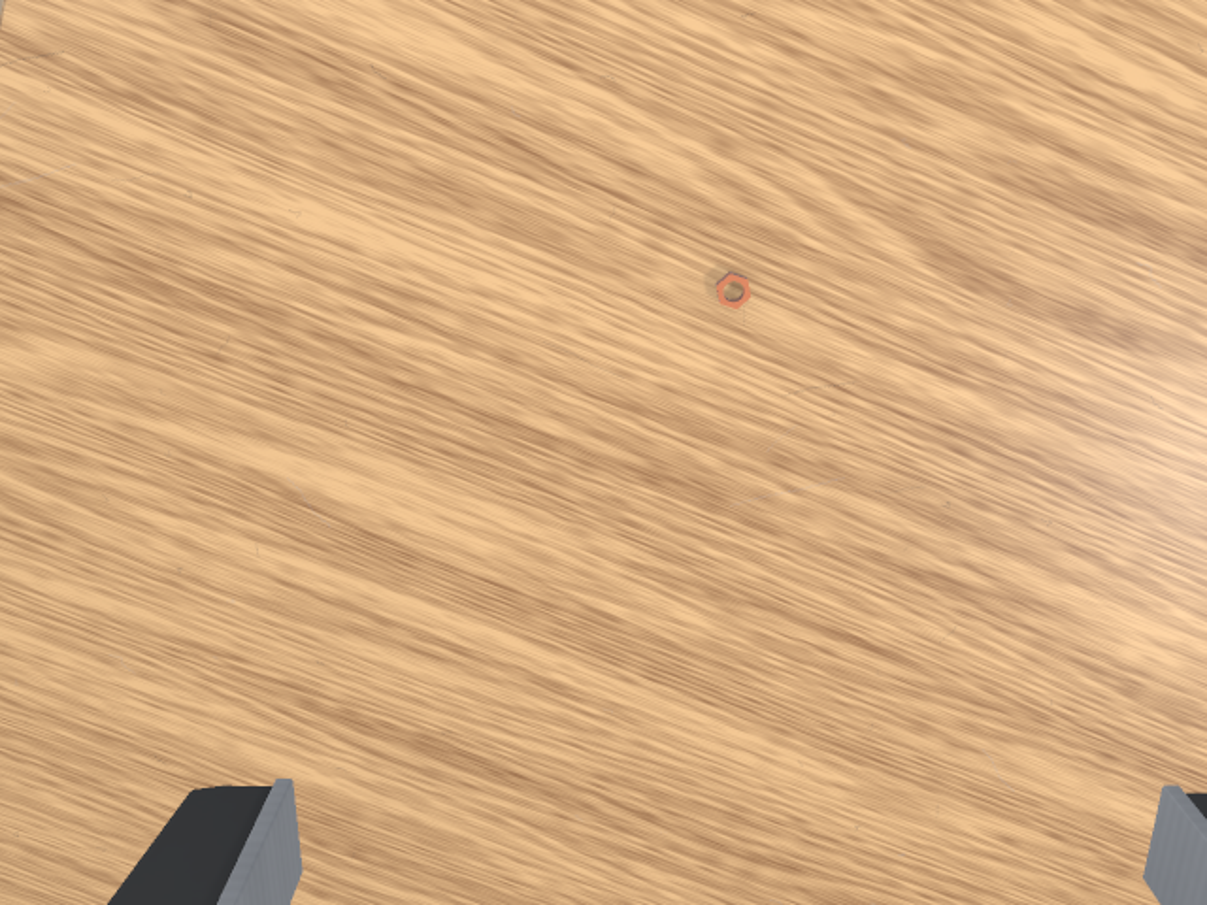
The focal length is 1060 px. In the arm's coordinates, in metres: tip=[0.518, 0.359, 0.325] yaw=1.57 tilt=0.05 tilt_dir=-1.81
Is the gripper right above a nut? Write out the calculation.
Nut: at (738, 300)
Spot straight below the gripper: (673, 287)
Gap right in the picture ~ 0.019 m
Gap up in the picture ~ -0.003 m
Picture right, in the arm's axes = (cos(yaw), sin(yaw)) = (cos(1.57), sin(1.57)) = (0.001, 1.000)
Picture up, in the arm's axes = (-sin(yaw), cos(yaw)) = (-1.000, 0.001)
Move = gap right * picture right + gap up * picture up = 0.019 * (0.001, 1.000) + (-0.003) * (-1.000, 0.001) = (0.003, 0.019) m
New position = tip + move = (0.518, 0.359) + (0.003, 0.019) = (0.521, 0.378) m
Distance to move = sqrt(0.003**2 + 0.019**2) = 0.019 m
Lined up (within 0.02 m)? 0.019 < 0.02, so yes
